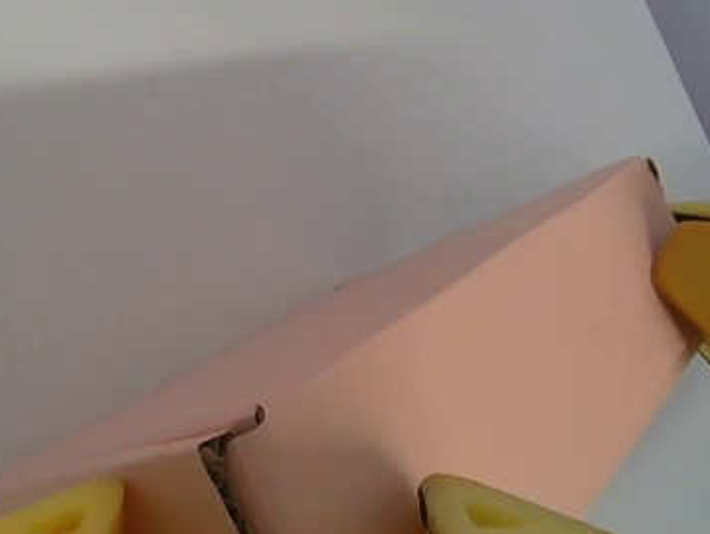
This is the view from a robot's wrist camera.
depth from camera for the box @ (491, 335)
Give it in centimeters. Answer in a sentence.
The estimated depth of the box @ (491, 335) from the camera is 12.8 centimeters.
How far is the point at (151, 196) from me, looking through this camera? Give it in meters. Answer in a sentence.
Relative to the camera, the point at (151, 196) sits at a depth of 0.208 meters.
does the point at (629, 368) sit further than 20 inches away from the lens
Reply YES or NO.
NO.
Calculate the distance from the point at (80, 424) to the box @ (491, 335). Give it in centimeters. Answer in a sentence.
Measured point to point, the point at (80, 424) and the box @ (491, 335) are 10.0 centimeters apart.
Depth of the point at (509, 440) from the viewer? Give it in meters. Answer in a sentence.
Looking through the camera, the point at (509, 440) is about 0.124 meters away.
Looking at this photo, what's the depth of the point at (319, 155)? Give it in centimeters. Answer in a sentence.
Along the camera's viewing axis, the point at (319, 155) is 26.6 centimeters out.
